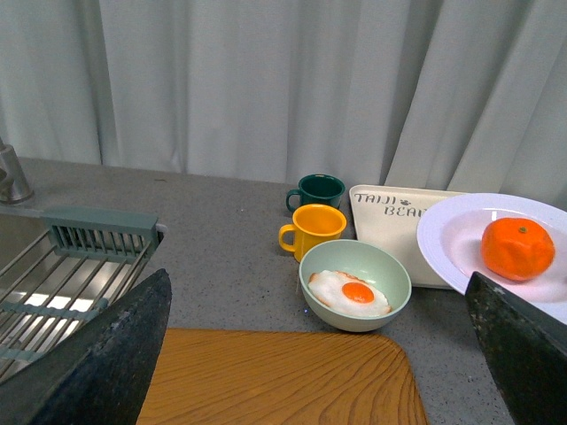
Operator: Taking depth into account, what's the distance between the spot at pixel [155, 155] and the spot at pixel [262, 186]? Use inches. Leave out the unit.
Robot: 9.1
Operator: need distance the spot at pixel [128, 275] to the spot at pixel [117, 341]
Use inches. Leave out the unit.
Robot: 19.0
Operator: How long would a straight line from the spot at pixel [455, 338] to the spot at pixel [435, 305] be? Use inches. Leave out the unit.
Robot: 2.2
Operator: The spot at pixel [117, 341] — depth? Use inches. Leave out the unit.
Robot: 2.8
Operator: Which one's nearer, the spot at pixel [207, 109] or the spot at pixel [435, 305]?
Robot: spot at pixel [435, 305]
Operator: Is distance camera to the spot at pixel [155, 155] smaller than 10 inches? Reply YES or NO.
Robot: NO
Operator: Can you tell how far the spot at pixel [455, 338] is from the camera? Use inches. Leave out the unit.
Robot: 16.8
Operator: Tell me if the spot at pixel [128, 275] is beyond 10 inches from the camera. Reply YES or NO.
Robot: YES
